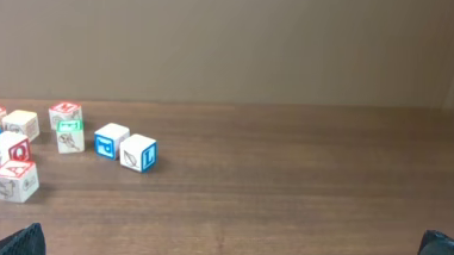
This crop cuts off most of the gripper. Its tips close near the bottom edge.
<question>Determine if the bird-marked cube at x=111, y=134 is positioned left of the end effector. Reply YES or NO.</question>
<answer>YES</answer>
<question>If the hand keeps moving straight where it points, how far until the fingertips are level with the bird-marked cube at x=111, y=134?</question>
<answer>approximately 33.9 cm</answer>
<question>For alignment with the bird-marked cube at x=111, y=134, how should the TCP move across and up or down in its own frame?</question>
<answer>left by 14.7 cm and down by 15.2 cm</answer>
